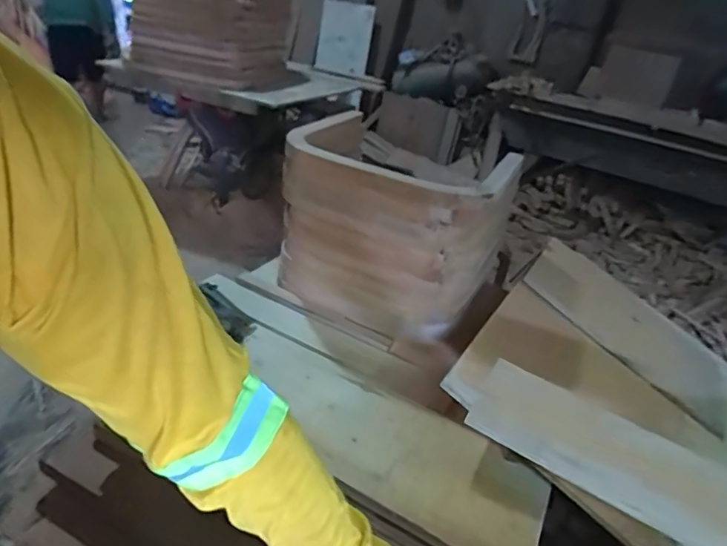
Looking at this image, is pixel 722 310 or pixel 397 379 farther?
pixel 722 310

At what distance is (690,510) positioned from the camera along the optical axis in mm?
657

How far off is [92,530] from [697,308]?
2.325 metres

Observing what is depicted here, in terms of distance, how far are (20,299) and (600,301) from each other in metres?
1.498

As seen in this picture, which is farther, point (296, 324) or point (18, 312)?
point (296, 324)

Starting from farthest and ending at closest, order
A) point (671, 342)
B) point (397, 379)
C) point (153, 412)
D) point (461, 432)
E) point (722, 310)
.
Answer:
point (722, 310)
point (671, 342)
point (397, 379)
point (461, 432)
point (153, 412)

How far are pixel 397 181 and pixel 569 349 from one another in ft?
1.858

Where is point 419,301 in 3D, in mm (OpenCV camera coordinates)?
(141, 72, 1268)

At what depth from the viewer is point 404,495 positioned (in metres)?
0.960

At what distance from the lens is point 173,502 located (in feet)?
4.113

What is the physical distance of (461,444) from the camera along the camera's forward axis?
1037 mm

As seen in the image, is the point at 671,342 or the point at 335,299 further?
the point at 671,342

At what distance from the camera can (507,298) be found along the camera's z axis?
1.421 m

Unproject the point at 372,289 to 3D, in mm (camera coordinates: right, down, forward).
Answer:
(22, 43, 1290)

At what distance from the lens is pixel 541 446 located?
0.720 metres

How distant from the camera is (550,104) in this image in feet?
8.604

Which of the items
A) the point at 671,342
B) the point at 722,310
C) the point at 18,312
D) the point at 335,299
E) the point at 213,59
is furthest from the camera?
the point at 722,310

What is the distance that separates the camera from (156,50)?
1.931 metres

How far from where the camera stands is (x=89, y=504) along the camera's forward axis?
1.225 metres

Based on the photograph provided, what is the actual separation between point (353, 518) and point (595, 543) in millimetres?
880

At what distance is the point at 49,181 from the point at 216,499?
305mm

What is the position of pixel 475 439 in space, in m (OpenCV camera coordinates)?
(0.234, 0.347, 1.052)

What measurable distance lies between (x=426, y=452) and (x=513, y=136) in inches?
84.76
